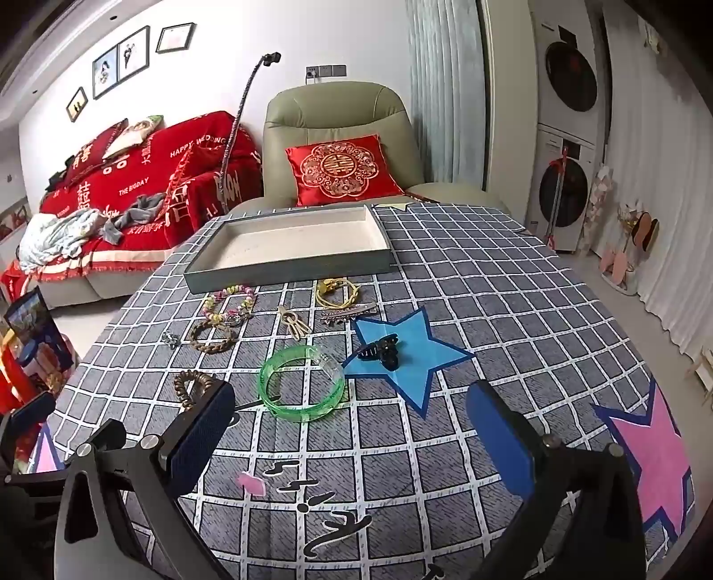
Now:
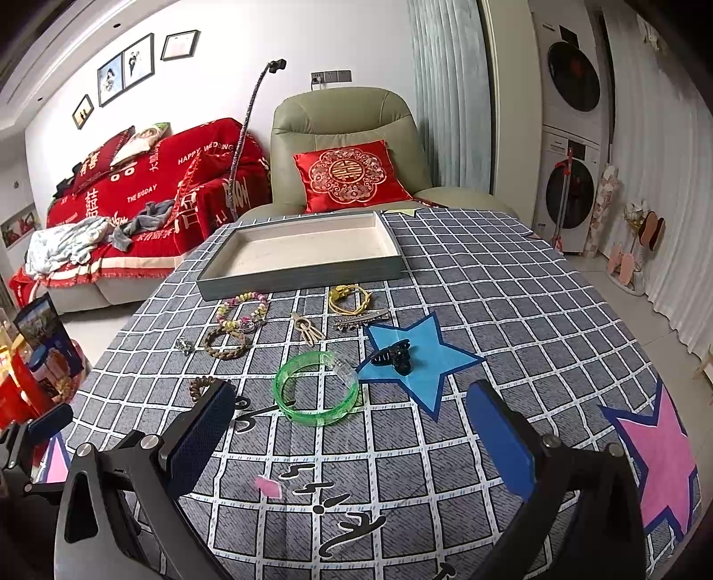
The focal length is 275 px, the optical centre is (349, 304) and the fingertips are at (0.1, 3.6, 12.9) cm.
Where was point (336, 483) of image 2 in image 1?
[321, 481]
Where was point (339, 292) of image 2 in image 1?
[327, 285]
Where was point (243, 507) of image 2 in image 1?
[226, 505]
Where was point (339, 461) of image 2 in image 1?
[324, 458]
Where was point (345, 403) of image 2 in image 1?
[330, 399]
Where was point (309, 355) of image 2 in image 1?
[294, 349]
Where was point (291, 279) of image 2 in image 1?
[279, 271]
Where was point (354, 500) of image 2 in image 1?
[339, 499]
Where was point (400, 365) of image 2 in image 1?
[388, 360]
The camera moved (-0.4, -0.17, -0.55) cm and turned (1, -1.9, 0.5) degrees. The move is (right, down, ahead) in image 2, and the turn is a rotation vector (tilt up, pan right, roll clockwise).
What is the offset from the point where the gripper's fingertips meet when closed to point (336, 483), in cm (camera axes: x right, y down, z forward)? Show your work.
Same point in image 1: (321, 481)
Lens distortion: too large to triangulate
Estimated depth ≈ 16.4 cm
Right of the camera ≈ -0.9 cm
Down from the camera ≈ 12.6 cm
Offset = (right, down, depth) - fingertips = (-0.9, 12.6, 16.4) - (0.1, 3.6, 12.9) = (-1.0, 9.0, 3.5) cm
If I closed now, would that point be between the fingertips? no
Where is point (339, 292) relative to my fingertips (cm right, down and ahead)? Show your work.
Same point in image 1: (327, 285)
Lens distortion: small
Corrected for the turn = (327, 285) rotated by (-1, 1.9, -0.5) degrees = (336, 290)
Parallax in x = 336 - 339 = -3 px, too small to triangulate
Estimated depth ≈ 34.4 cm
Right of the camera = (x - centre x) * depth / focal length = (339 - 349) * 34.4 / 275 = -1.3 cm
Down from the camera = (y - centre y) * depth / focal length = (292 - 304) * 34.4 / 275 = -1.5 cm
Offset = (right, down, depth) - fingertips = (-1.3, -1.5, 34.4) - (0.1, 3.6, 12.9) = (-1.4, -5.1, 21.5) cm
If I closed now, would that point be between the fingertips? no
